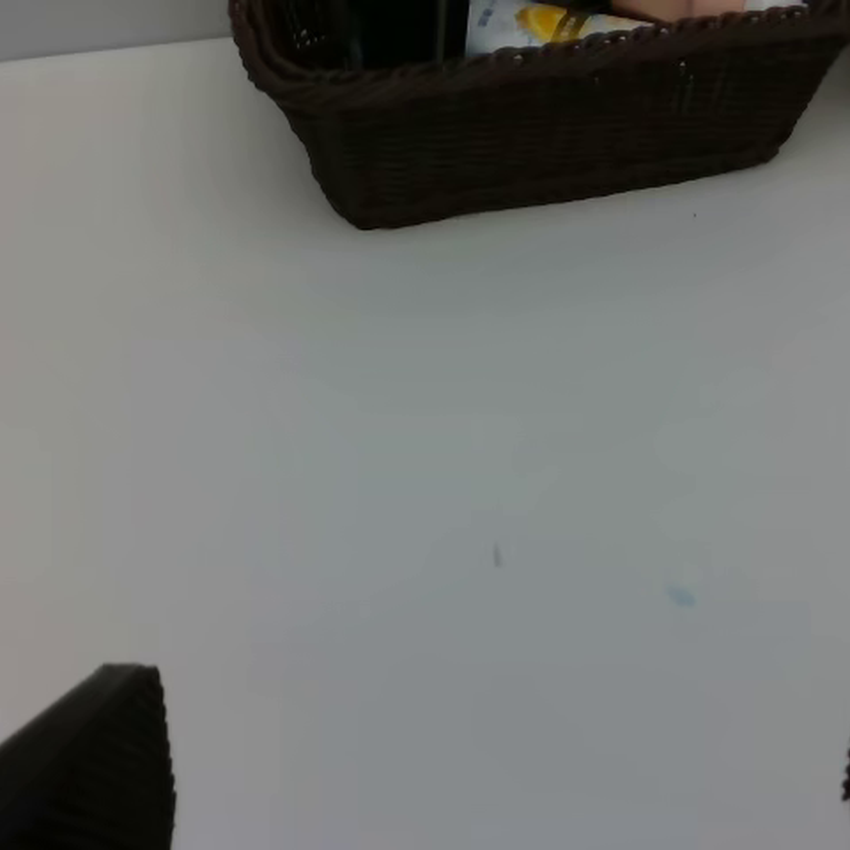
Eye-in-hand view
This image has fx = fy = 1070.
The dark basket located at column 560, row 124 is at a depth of 19.8 inches.
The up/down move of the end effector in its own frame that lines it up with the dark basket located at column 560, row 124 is 0.4 inches up.
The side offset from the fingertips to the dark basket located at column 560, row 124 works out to 1.4 inches right.
